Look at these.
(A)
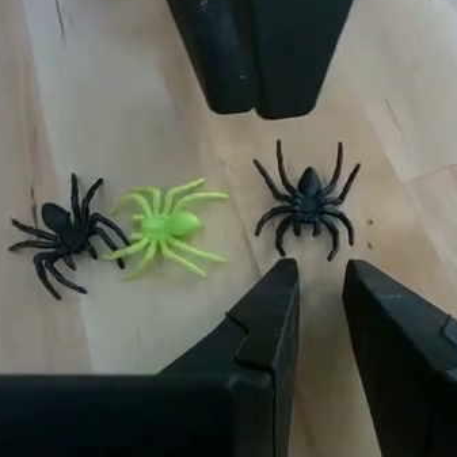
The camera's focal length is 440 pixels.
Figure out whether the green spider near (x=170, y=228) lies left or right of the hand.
Left
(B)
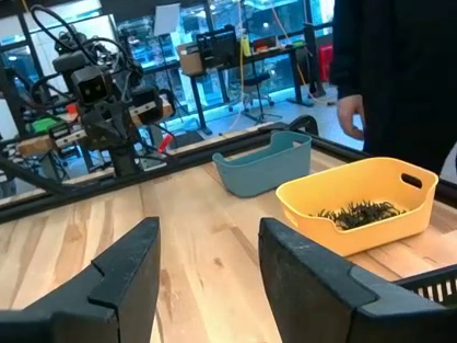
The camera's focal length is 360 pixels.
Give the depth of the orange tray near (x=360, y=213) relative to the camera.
426 mm
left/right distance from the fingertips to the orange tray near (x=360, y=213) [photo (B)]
Right 201 mm
